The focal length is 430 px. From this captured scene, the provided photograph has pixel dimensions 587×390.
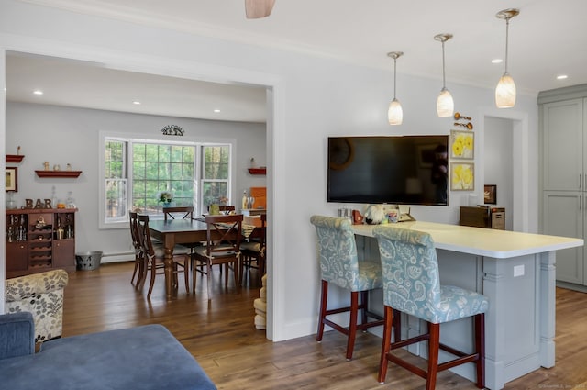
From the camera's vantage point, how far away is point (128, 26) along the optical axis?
2873 mm

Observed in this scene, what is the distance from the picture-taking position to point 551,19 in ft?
9.74

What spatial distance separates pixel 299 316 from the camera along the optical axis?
3.58m

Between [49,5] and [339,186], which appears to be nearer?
[49,5]

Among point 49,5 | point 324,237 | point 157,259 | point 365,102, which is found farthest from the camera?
point 157,259

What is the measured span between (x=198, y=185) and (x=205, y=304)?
3539mm

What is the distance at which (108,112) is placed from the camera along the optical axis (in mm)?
6699

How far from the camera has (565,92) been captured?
5090 mm

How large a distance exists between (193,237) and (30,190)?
3.04m

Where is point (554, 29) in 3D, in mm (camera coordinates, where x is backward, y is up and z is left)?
(-3160, 1221, -1930)

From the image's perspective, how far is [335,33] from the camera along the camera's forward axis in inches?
128

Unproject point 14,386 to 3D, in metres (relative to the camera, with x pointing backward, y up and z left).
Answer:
(-1.56, -0.70, 1.02)

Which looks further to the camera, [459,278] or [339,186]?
[339,186]

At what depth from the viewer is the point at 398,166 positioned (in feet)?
11.5

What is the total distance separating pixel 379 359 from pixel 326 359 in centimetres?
38

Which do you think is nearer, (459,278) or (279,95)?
(459,278)

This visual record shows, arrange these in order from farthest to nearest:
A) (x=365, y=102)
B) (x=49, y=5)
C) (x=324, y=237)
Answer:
(x=365, y=102), (x=324, y=237), (x=49, y=5)

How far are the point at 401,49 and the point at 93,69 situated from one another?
118 inches

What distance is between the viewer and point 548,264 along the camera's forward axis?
9.23 ft

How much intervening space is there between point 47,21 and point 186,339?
2489mm

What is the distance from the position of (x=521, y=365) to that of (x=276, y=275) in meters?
1.81

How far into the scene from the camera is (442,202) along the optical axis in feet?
11.1

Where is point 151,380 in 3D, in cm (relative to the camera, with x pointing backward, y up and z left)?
(-163, -71, 54)
